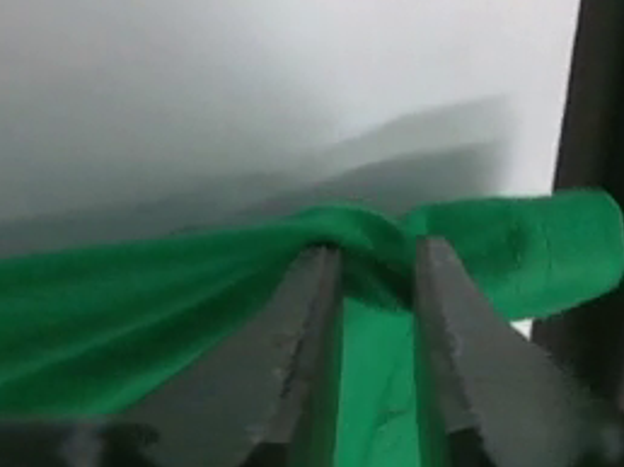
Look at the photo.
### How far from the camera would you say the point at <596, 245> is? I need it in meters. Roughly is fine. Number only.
0.17

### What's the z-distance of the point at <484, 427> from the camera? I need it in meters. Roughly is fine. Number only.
0.08

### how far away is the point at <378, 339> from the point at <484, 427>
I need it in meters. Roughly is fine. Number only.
0.10

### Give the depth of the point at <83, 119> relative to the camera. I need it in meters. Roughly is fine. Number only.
0.14

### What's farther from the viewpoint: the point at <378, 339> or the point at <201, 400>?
point at <378, 339>

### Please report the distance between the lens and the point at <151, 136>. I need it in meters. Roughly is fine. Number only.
0.15

